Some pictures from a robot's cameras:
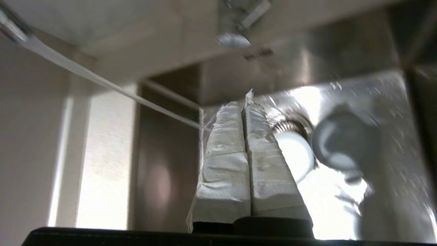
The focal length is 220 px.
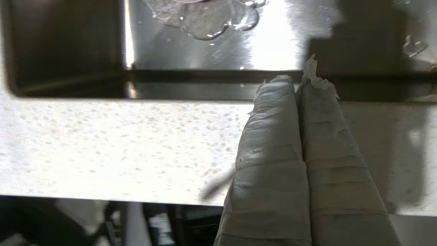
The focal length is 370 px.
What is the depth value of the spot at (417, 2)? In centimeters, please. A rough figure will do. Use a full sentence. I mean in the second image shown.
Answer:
The distance from the camera to the spot at (417, 2) comes out to 47cm.
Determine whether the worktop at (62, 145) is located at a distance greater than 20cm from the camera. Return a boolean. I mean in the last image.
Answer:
true
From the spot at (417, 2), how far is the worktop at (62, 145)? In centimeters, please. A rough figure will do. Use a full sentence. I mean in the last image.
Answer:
The spot at (417, 2) and the worktop at (62, 145) are 47cm apart.
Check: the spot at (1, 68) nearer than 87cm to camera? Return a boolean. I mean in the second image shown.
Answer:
true
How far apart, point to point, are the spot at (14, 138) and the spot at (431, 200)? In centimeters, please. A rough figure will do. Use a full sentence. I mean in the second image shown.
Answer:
The estimated distance from the spot at (431, 200) to the spot at (14, 138) is 40cm.
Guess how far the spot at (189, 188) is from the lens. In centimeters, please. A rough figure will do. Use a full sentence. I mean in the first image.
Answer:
From the lens, the spot at (189, 188) is about 58cm away.
